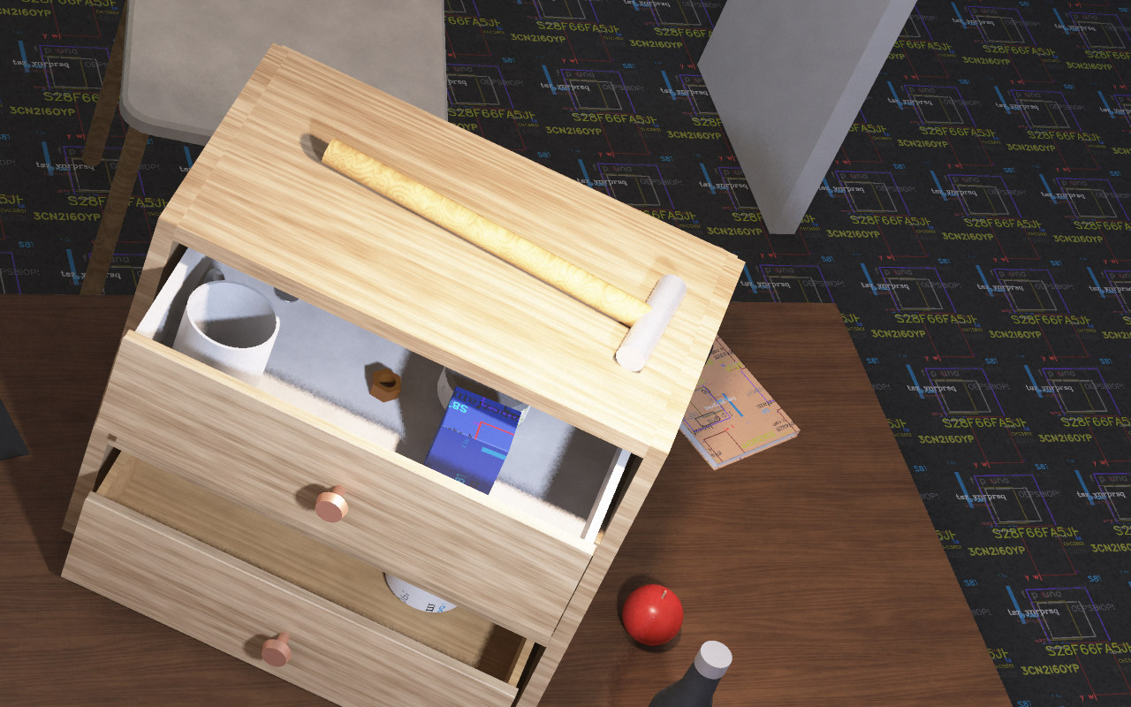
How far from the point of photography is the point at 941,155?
504.6 cm

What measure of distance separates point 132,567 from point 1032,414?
2269 mm

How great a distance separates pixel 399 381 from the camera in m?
2.644

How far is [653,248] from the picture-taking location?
8.823ft

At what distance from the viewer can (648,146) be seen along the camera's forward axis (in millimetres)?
4818

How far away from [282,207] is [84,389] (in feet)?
1.498

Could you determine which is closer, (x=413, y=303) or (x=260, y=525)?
(x=413, y=303)

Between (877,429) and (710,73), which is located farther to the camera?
(710,73)

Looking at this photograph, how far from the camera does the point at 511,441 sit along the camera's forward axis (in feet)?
8.349

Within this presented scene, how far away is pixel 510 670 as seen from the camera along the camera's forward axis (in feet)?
9.183

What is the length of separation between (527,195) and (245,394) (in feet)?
1.242

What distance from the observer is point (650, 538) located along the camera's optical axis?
303.8 cm

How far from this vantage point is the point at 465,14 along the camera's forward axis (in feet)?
16.068

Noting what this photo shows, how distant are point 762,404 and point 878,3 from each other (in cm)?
139.3

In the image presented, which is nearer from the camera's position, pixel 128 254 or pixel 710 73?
pixel 128 254

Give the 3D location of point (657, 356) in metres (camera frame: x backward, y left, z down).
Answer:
(-2.595, -0.081, 0.003)

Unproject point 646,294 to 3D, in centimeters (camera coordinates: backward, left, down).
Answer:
(-264.5, -7.2, -5.2)
